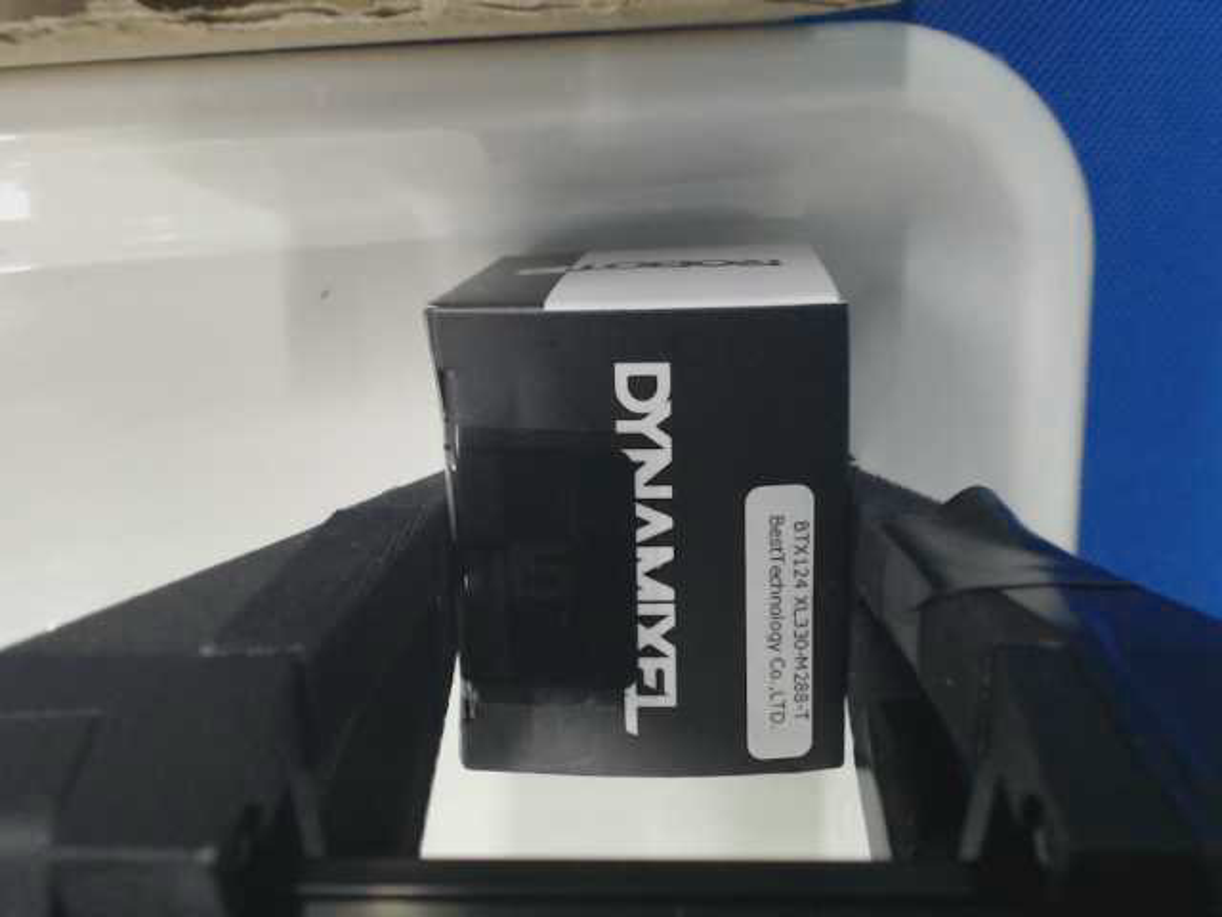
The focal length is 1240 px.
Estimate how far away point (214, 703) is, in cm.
8.3
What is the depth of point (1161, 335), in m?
0.214
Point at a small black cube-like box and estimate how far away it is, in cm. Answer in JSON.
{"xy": [646, 402], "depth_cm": 13.2}
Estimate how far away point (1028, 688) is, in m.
0.086
